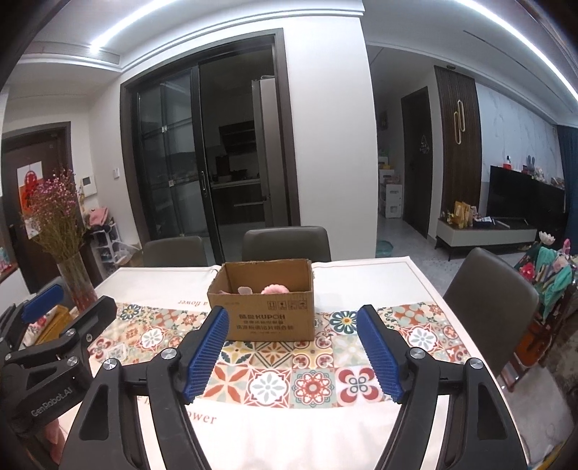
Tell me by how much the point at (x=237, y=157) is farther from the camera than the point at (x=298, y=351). With the point at (x=298, y=351) set to zero depth, the point at (x=237, y=157) sits at 315 cm.
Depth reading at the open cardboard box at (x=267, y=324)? The camera is separated from the open cardboard box at (x=267, y=324) by 48 cm.
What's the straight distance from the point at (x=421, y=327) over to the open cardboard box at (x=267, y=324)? Going straight from the point at (x=421, y=327) to the open cardboard box at (x=267, y=324) covers 39 cm.
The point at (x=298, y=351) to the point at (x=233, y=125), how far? The direct distance between the point at (x=298, y=351) and the point at (x=233, y=125) works out to 372 cm.
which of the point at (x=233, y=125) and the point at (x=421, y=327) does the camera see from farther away In this photo, of the point at (x=233, y=125) and the point at (x=421, y=327), the more distant one is the point at (x=233, y=125).
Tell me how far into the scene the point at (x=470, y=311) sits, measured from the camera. The point at (x=470, y=311) lies at roughly 52 cm from the camera.
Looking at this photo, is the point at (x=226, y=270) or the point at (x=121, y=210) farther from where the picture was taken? For the point at (x=226, y=270) versus the point at (x=121, y=210), the deeper object is the point at (x=121, y=210).
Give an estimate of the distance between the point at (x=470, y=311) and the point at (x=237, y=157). The 3D distance between the point at (x=470, y=311) and the point at (x=237, y=157) comes to 392 cm.
